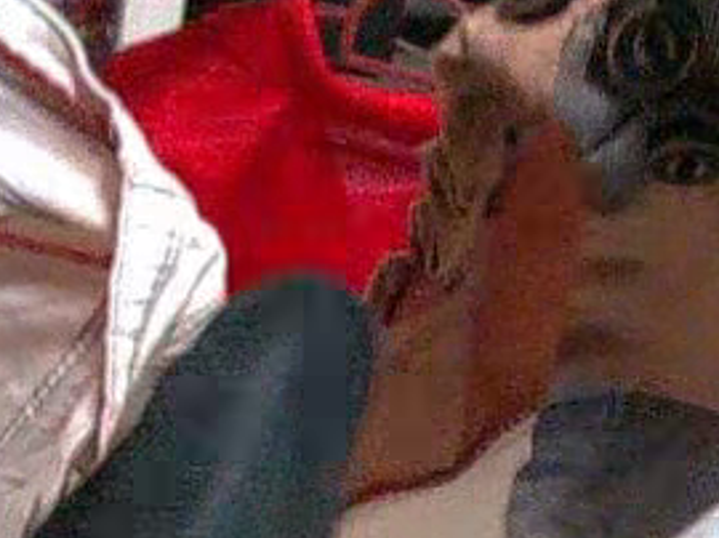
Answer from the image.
The surface at (35, 275) sits 53.0 cm from the camera.
Between the surface at (182, 480) and the surface at (46, 310), the one lying at greater depth is the surface at (46, 310).
Measured from the camera, the farther of the surface at (339, 430) and the surface at (22, 384) is the surface at (22, 384).
The surface at (182, 382) is at a depth of 8.2 cm.
From the surface at (238, 360) to the surface at (22, 384) it is 51.1 cm.
